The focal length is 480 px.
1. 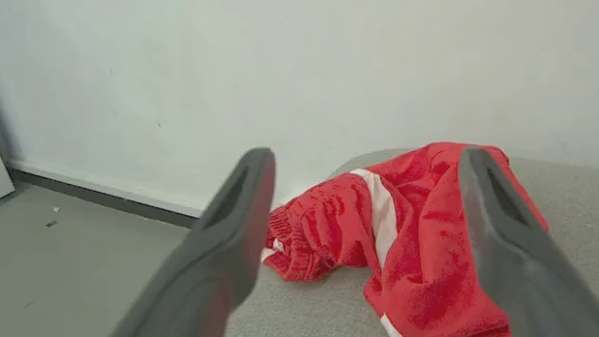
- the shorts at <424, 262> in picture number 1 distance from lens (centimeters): 30
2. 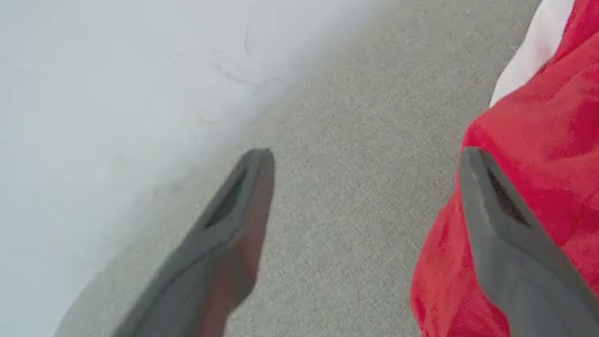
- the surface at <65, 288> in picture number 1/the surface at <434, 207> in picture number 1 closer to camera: surface at <434, 207> in picture number 1
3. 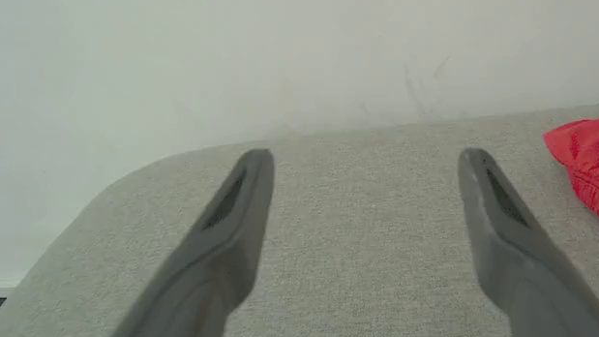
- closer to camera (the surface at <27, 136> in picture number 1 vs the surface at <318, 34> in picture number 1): surface at <318, 34> in picture number 1
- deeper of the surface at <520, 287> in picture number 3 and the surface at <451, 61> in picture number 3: surface at <451, 61> in picture number 3
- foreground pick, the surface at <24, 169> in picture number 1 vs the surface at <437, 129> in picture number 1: surface at <437, 129> in picture number 1
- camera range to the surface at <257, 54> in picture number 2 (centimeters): 51
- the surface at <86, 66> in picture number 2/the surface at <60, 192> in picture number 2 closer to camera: surface at <86, 66> in picture number 2
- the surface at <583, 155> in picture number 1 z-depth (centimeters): 57
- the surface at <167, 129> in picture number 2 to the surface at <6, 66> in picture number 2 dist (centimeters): 16
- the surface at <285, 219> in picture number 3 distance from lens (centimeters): 34
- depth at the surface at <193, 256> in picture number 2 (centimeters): 8
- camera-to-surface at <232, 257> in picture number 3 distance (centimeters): 8
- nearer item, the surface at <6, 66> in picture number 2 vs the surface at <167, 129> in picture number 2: surface at <6, 66> in picture number 2
